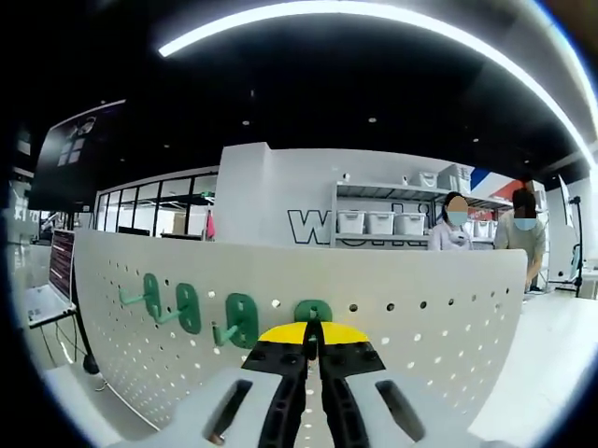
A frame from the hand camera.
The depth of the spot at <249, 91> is 1.80 m.
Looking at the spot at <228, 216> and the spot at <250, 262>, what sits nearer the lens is the spot at <250, 262>.
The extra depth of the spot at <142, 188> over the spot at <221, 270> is 3.55 m.
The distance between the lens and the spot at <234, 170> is 2.60 m.
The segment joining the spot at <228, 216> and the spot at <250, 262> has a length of 2.62 m.
